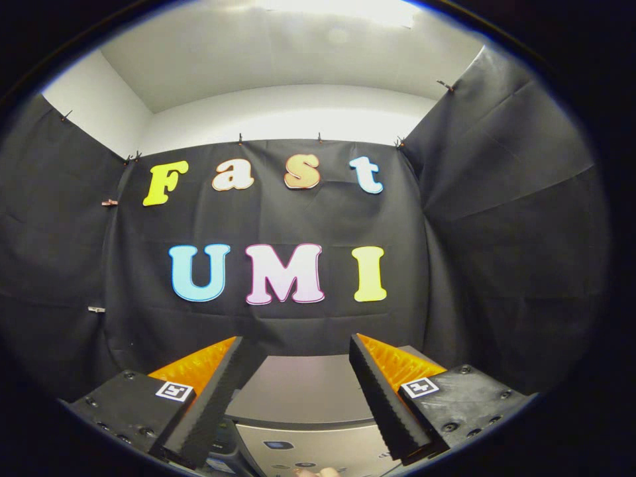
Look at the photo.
Prompt: how far past the washing machine @ (299, 391) is the surface at (352, 178), depth-wise
Give it in centimeters. Round it. Leave out the unit.
Response: 88

Prompt: Estimate how far the surface at (146, 345) lies from the washing machine @ (299, 391) in the physical scene. Give it in centimeters. Round it. Leave out the unit.
Response: 97

Prompt: Straight-line distance, the surface at (201, 150) to the surface at (479, 286)? Give it in centimeters. Round it. Leave out the unit.
Response: 172

Prompt: Relative to the camera, is the surface at (134, 199) farther off than the surface at (216, 93)?
Response: Nope

Prompt: How far is the surface at (201, 150) from where the picture was taken? Give it in centimeters. Round it. Leave out the unit.
Response: 113

Prompt: Find the distance between the surface at (479, 286) and the camera. Give it in centimeters. Round it. Leave out the unit.
Response: 70

